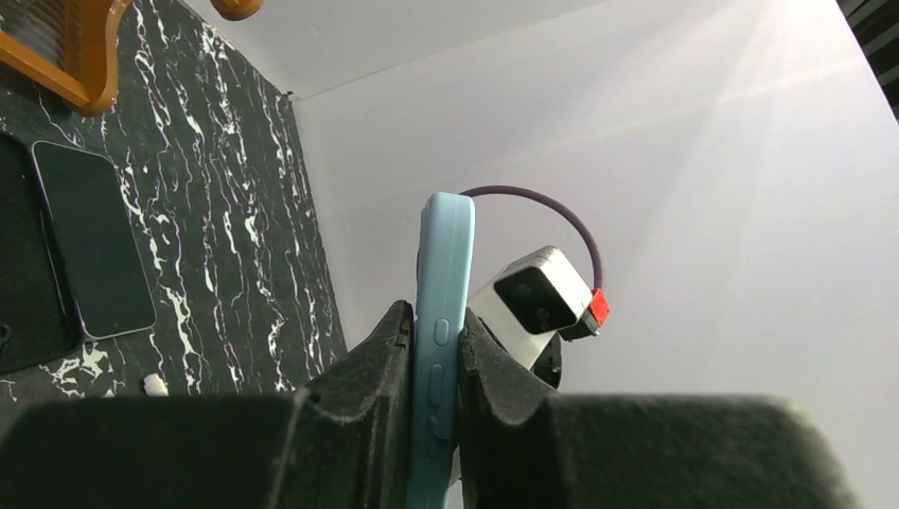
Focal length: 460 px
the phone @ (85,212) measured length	14.6 centimetres
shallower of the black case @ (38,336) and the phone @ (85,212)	the black case
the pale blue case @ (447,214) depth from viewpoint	11.5 centimetres
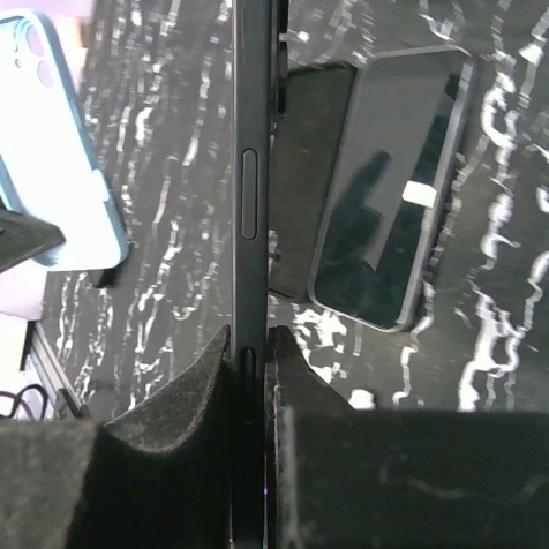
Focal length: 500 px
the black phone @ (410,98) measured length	14.5 centimetres
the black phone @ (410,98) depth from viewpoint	26.2 centimetres
